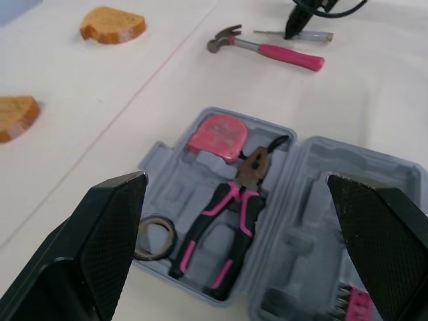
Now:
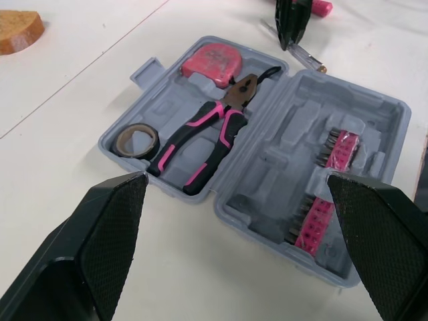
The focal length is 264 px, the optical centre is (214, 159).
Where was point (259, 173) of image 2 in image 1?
[287, 263]
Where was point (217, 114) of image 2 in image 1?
[232, 198]
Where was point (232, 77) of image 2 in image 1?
[241, 151]
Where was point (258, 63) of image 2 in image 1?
[264, 133]
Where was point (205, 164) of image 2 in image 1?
[230, 261]
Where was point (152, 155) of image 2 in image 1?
[171, 251]
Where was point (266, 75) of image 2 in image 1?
[275, 144]
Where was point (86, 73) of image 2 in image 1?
[88, 158]
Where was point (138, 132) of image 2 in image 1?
[152, 226]
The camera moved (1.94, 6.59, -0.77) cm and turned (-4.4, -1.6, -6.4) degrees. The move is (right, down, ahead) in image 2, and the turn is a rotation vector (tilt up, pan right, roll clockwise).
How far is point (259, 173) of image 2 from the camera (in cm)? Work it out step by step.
Same point in image 1: (287, 263)
Lens distortion: small
Corrected for the turn = (287, 263) rotated by (4.4, 1.6, 6.4) degrees = (282, 249)
Disparity in y = 249 − 173 = 76 px
Pixels from centre = 249 − 159 = 90 px
Depth = (focal length × move down − pixels from centre × move ahead) ÷ disparity = (264 × 6.59 − 90 × (-0.77)) ÷ 76 = (1739.76 − (-69.3)) ÷ 76 = 1809.06 ÷ 76 = 23.8 cm
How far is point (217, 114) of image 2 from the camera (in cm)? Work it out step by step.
Same point in image 1: (232, 198)
Lens distortion: small
Corrected for the turn = (232, 198) rotated by (4.4, 1.6, 6.4) degrees = (236, 180)
Disparity in y = 180 − 114 = 66 px
Pixels from centre = 180 − 159 = 21 px
Depth = (focal length × move down − pixels from centre × move ahead) ÷ disparity = (264 × 6.59 − 21 × (-0.77)) ÷ 66 = (1739.76 − (-16.17)) ÷ 66 = 1755.93 ÷ 66 = 26.6 cm
